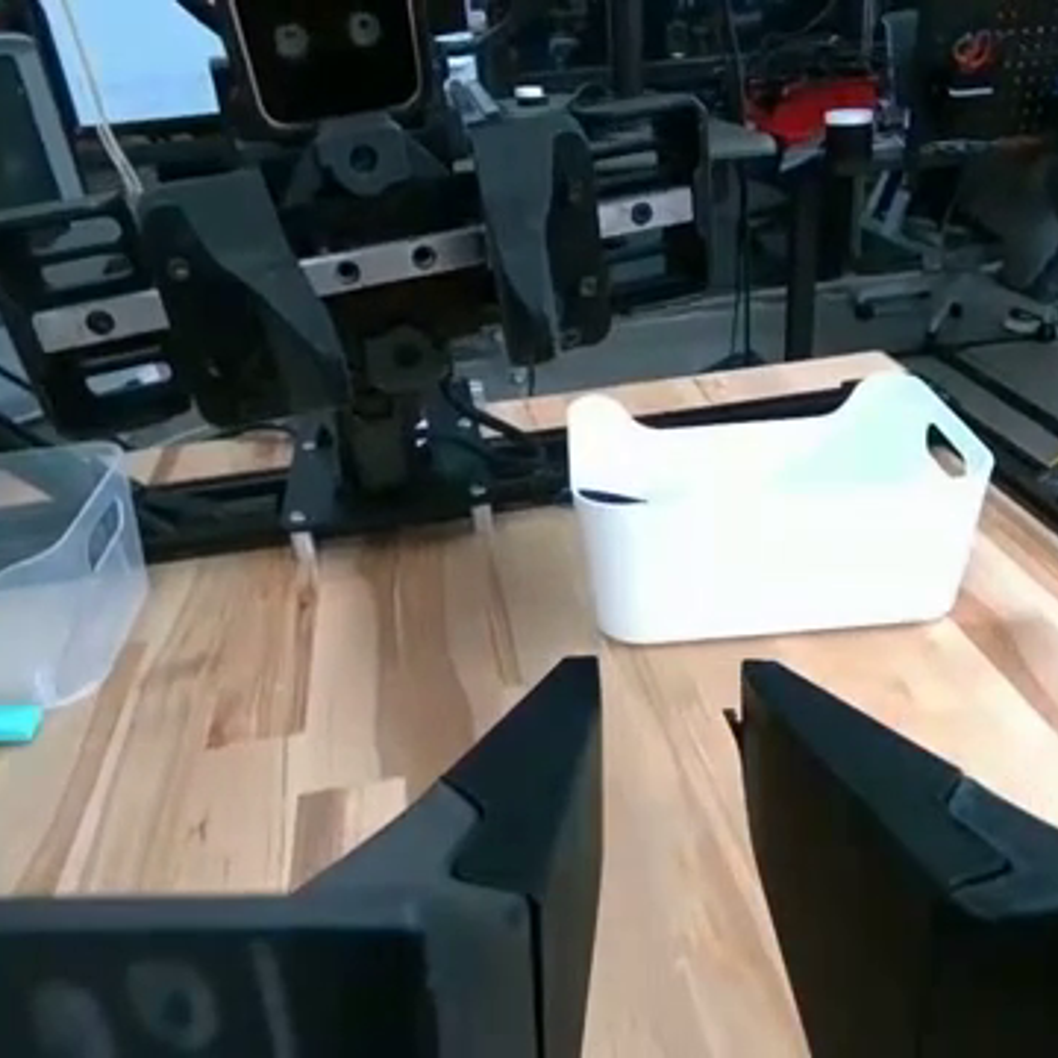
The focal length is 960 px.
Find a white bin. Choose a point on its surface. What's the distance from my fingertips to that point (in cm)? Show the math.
Where the fingertips would meet: pixel (684, 689), depth ~ 10.9 cm
White bin: pixel (777, 515), depth ~ 42.5 cm
Forward = object depth - fingertip depth = 42.5 - 10.9 = 31.6 cm
Right of the fingertips ~ 7.2 cm
Down from the fingertips ~ -2.4 cm
Total distance = sqrt(forward**2 + right**2 + down**2) = sqrt(31.6**2 + 7.2**2 + (-2.4)**2) = 32.5 cm
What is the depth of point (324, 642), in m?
0.49
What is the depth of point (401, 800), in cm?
38.5
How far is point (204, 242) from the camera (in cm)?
21.3
